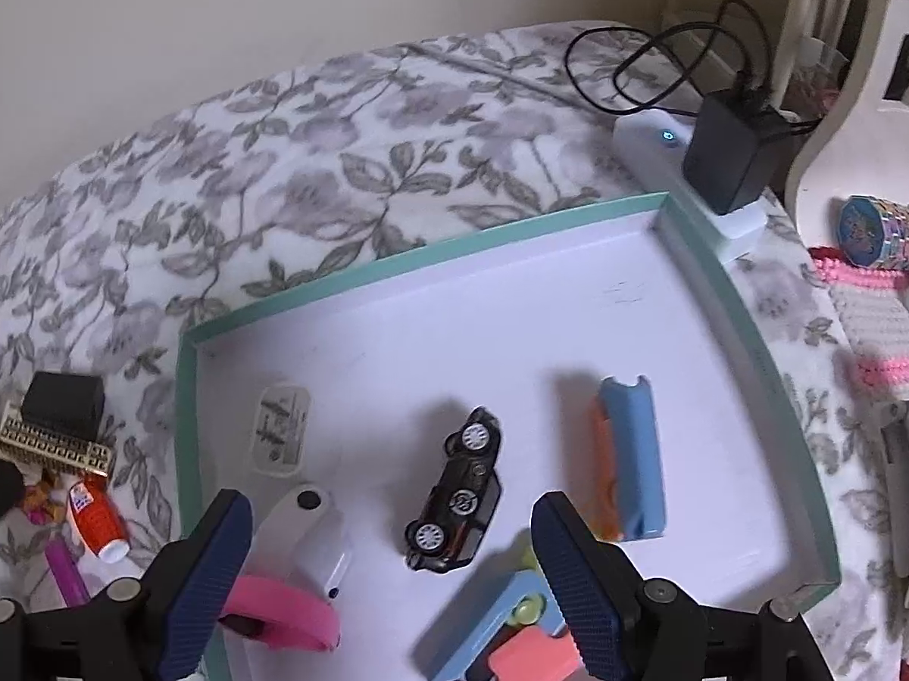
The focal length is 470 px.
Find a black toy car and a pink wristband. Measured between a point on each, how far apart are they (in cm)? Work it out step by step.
Black toy car: at (444, 539), depth ~ 16.9 cm
Pink wristband: at (296, 618), depth ~ 15.4 cm
Difference in the image plane ~ 6.2 cm
Depth difference = 16.9 - 15.4 = 1.5 cm
Straight-line distance = sqrt(difference in the image plane**2 + depth difference**2) = sqrt(6.2**2 + 1.5**2) = 6.4 cm
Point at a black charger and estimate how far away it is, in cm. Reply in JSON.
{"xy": [738, 150], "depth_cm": 16.4}
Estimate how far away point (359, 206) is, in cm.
28.8
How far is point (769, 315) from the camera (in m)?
0.204
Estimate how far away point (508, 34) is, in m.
0.355
